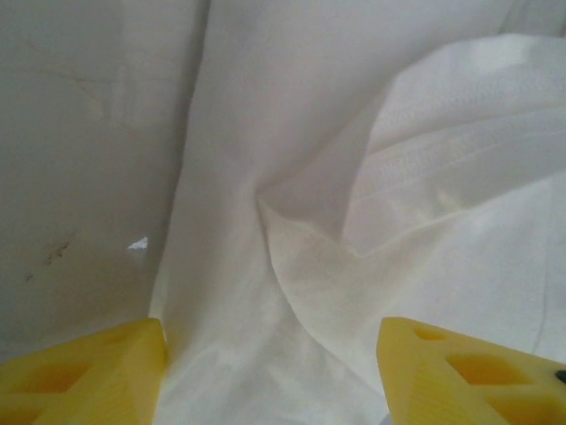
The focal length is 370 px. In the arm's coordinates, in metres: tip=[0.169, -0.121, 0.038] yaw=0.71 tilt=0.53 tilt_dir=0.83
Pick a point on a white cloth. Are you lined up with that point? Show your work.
White cloth: at (374, 161)
Where the gripper would land: (241, 300)
Offset right in the picture ≈ 0.049 m
Offset up in the picture ≈ 0.033 m
Picture right, in the arm's axes = (cos(yaw), sin(yaw)) = (cos(0.71), sin(0.71)) = (0.758, 0.652)
Picture up, in the arm's axes = (-sin(yaw), cos(yaw)) = (-0.652, 0.758)
Move = offset right · picture right + offset up · picture up = 0.049 · (0.758, 0.652) + 0.033 · (-0.652, 0.758) = (0.016, 0.057) m
New position = tip + move = (0.169, -0.121) + (0.016, 0.057) = (0.185, -0.064) m
Length of the move = √(0.016² + 0.057²) = 0.059 m
Lined up (within 0.02 m)? 0.059 ≥ 0.02, so no
